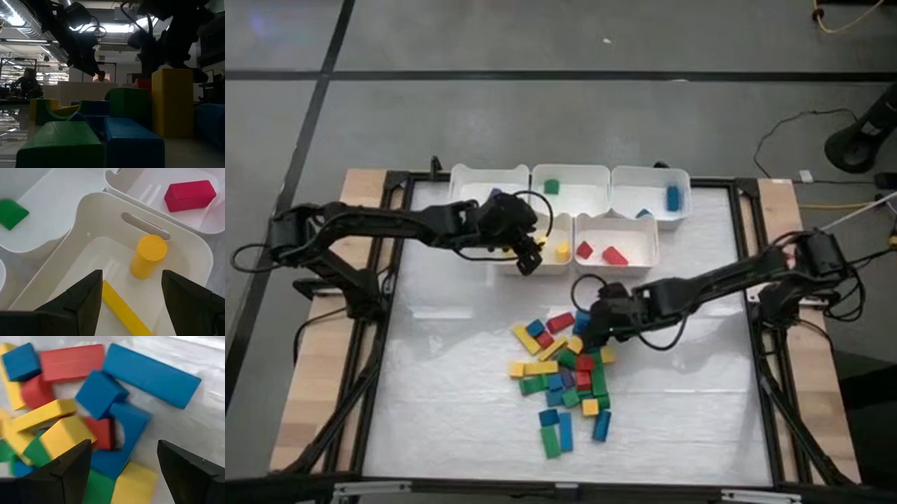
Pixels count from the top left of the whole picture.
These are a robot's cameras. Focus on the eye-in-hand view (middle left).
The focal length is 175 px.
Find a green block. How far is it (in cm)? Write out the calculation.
Position in the image: (10, 213)
Edges: (0, 223), (16, 202)
Size in the image = sqrt((16 - 0)^2 + (223 - 202)^2) = 26 px
True size: about 3.7 cm
Distance = focal length * true size / size in the image = 175 * 3.7 / 26 = 24.9 cm
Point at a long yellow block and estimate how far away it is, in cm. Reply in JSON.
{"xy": [122, 310], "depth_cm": 18.5}
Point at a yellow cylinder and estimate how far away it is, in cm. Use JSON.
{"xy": [149, 255], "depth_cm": 17.0}
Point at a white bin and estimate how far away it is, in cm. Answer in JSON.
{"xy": [115, 201], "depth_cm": 17.9}
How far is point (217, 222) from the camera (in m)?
0.192
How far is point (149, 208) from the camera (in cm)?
17.1
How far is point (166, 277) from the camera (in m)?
0.094
